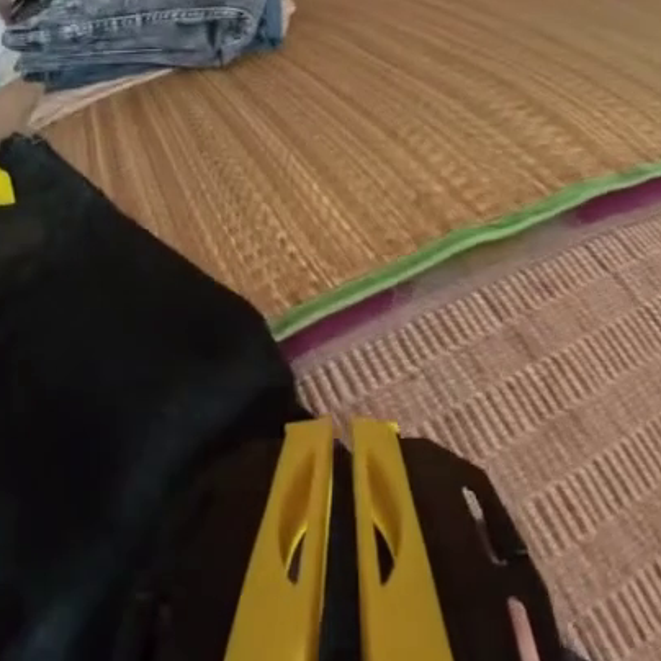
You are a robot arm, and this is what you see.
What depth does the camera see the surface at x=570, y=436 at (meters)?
0.239 m.
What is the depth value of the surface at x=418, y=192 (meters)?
0.369 m.
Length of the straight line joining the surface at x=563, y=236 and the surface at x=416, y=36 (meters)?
0.415 m.
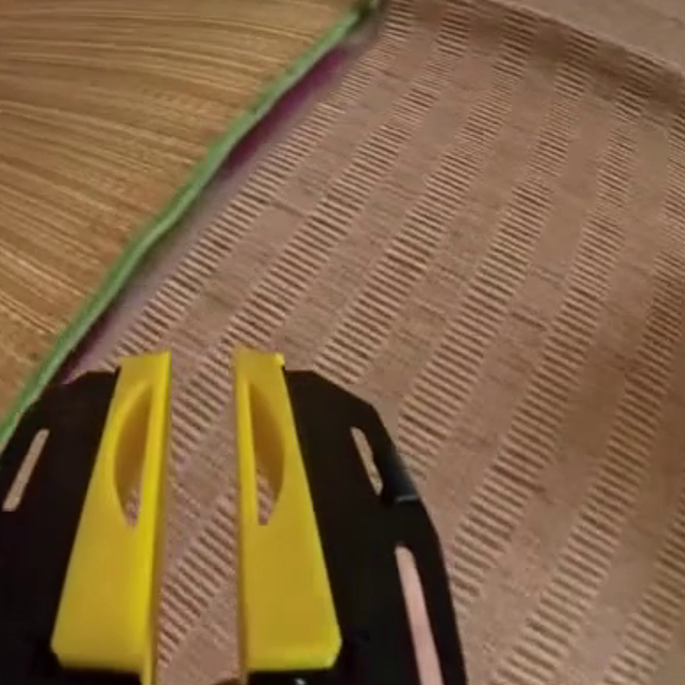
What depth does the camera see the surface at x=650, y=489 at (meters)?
0.309 m.
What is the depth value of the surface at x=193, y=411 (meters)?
0.329 m.
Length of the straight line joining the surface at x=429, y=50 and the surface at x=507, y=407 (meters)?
0.390 m.
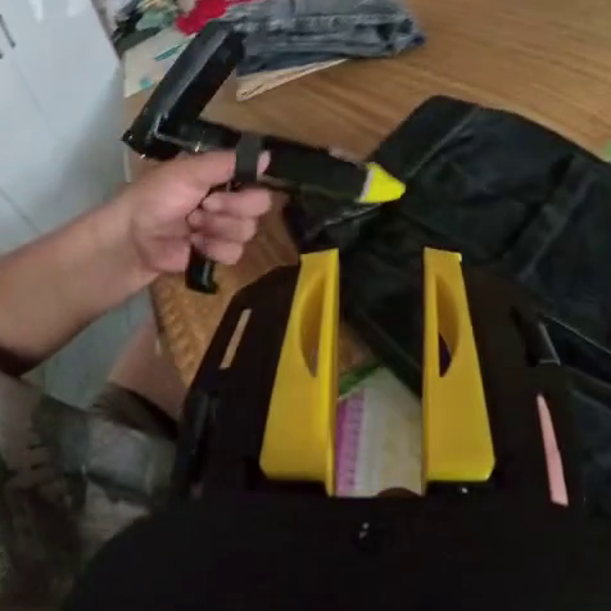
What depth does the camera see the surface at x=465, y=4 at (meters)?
0.698 m.
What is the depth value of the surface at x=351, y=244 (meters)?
0.342 m.
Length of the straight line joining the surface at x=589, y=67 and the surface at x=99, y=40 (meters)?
1.992 m.
